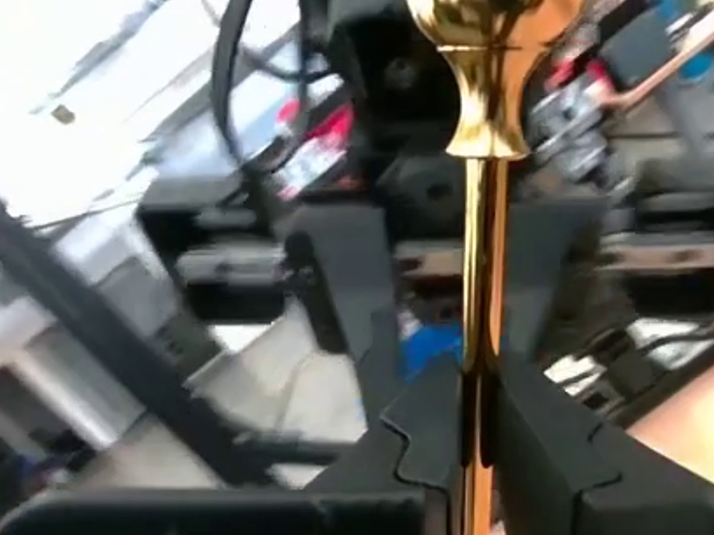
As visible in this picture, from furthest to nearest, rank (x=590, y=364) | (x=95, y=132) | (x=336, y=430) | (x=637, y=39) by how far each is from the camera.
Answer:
1. (x=95, y=132)
2. (x=336, y=430)
3. (x=637, y=39)
4. (x=590, y=364)

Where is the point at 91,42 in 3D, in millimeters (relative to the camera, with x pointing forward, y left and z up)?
(3898, 1723, 1472)

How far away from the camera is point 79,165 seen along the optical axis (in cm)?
413.9

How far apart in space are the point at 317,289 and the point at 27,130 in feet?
14.715

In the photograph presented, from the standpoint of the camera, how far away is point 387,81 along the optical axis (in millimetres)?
165

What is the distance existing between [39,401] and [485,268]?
5718 mm

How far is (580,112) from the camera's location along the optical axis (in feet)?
6.565

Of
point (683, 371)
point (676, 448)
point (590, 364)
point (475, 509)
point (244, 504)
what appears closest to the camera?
point (244, 504)

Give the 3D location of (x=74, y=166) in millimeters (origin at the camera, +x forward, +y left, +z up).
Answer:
(4137, 1948, 697)

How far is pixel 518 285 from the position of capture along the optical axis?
0.480 ft

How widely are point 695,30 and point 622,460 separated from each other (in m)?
2.414

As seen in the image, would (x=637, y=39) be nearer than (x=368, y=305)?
No

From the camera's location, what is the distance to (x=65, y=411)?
16.560ft

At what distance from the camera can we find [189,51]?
4082 millimetres

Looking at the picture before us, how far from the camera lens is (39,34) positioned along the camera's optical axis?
3662 mm

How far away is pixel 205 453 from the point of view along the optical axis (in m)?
0.541

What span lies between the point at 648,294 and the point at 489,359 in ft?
0.376

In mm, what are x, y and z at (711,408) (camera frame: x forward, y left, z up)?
(480, -322, -128)

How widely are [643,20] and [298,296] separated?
220.2 cm

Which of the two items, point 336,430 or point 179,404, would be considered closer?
point 179,404

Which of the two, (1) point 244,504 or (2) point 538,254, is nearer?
(1) point 244,504

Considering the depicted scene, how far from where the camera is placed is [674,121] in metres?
2.289

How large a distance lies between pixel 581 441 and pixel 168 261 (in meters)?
0.156
